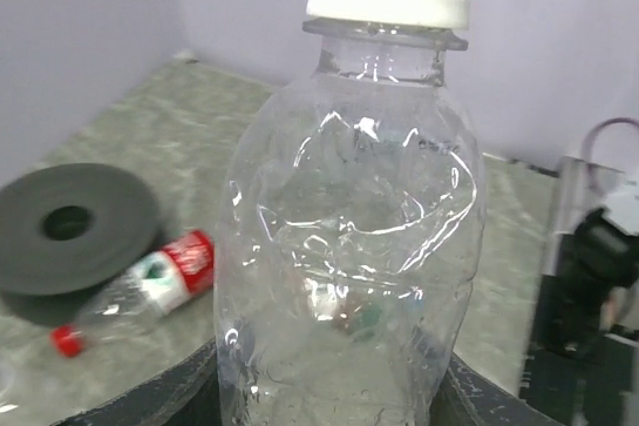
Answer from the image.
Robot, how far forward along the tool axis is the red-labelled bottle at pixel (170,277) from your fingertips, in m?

approximately 0.261 metres

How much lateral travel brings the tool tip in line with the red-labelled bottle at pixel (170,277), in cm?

left: 19.8 centimetres

